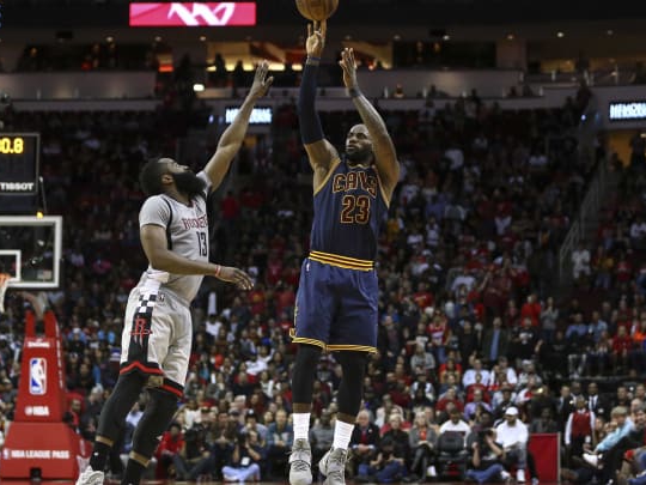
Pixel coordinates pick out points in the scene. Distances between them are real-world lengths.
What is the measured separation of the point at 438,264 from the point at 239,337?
516 centimetres

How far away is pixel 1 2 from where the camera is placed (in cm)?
3815

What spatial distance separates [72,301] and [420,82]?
15.6m

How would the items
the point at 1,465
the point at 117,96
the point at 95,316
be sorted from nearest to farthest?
the point at 1,465
the point at 95,316
the point at 117,96

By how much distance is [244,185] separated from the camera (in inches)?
1347

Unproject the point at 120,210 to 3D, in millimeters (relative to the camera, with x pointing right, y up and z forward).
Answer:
(-5034, 802, 33175)

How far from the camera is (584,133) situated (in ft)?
117

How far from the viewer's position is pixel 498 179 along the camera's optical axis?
33115 mm

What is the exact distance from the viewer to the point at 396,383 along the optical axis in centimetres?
2291

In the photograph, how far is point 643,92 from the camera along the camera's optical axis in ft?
120

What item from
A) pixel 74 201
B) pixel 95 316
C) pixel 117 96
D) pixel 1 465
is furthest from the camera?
pixel 117 96

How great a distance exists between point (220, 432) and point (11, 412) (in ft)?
13.4

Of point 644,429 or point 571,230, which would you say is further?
point 571,230

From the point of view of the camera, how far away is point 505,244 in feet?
98.0

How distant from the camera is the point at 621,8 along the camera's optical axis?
38085 millimetres

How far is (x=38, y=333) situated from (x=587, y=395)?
30.0 ft

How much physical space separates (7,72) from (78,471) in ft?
79.4

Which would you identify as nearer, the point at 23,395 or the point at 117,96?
the point at 23,395

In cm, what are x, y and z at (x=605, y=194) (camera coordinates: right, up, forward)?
(682, 115, 3260)

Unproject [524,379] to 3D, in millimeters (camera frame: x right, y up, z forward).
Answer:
(3346, -2265, 22393)

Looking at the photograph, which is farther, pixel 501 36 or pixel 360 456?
pixel 501 36

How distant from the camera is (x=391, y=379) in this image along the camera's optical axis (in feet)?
75.7

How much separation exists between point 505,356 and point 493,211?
7.67 meters
